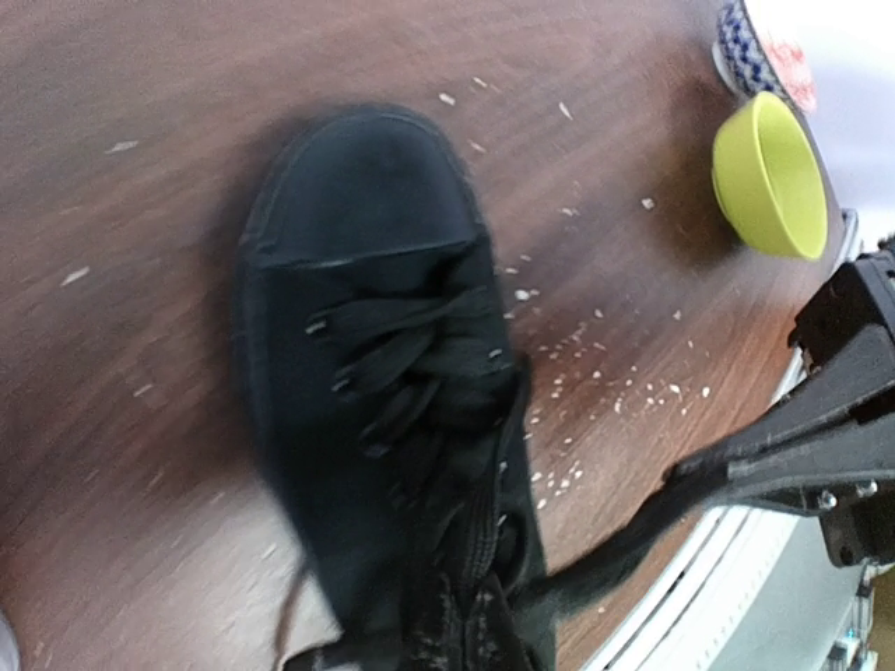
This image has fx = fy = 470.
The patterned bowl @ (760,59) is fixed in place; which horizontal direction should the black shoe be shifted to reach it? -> Right.
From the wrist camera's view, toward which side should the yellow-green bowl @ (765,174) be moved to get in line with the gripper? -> Left.
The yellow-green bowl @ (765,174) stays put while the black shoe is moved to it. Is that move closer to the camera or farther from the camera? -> Farther.
